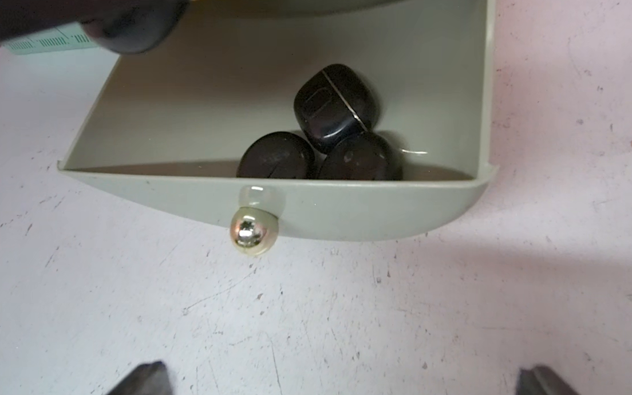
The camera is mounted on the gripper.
the surface at [480, 280] depth estimate (cm): 18.9
the surface at [222, 324] depth estimate (cm): 24.7
the grey-green drawer at [354, 206] depth estimate (cm): 15.6
